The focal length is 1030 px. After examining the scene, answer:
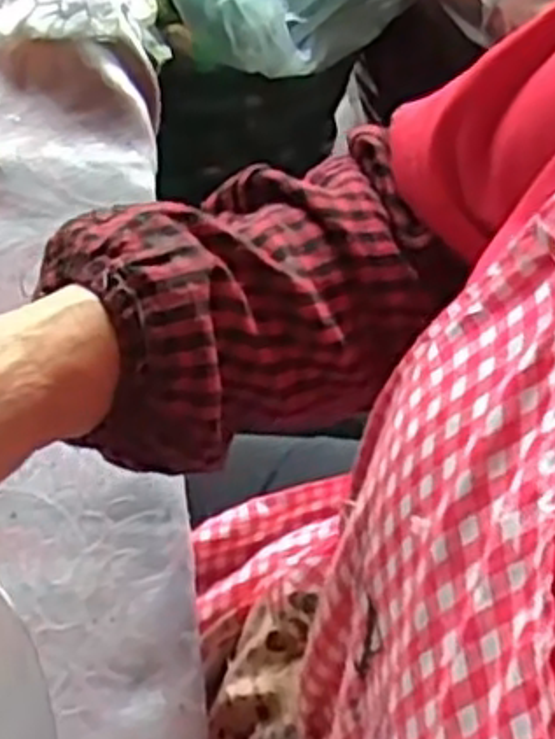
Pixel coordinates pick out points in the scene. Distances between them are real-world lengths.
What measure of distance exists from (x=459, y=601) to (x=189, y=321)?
11.4 centimetres

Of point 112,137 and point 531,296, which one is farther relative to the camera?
point 112,137

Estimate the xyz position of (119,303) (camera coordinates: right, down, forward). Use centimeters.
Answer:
(-4.7, -1.9, 30.6)

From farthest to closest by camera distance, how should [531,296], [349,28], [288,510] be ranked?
[349,28], [288,510], [531,296]

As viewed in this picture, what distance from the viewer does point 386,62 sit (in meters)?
1.253

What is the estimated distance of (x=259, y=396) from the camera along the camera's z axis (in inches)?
13.87

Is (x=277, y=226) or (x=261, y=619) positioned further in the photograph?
(x=261, y=619)

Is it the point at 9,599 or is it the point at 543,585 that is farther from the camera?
the point at 9,599

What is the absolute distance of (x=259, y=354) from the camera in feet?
1.113

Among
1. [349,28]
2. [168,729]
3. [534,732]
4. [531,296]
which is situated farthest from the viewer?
[349,28]

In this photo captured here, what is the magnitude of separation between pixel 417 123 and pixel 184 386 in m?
0.131

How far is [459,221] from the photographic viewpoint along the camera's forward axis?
36.2cm

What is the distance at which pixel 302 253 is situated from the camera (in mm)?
363

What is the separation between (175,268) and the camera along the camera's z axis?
0.312m

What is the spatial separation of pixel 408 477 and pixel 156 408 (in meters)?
0.086

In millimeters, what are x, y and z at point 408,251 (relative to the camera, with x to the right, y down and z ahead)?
(47, -43, 376)

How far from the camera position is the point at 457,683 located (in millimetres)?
233

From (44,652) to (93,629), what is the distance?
0.020 metres

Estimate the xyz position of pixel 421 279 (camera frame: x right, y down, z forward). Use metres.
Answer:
(0.050, -0.032, 0.372)

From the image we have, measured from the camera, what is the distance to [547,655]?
211mm

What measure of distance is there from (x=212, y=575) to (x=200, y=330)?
21.0cm

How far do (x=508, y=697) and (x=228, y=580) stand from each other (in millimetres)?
280

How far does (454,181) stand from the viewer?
35.7 centimetres
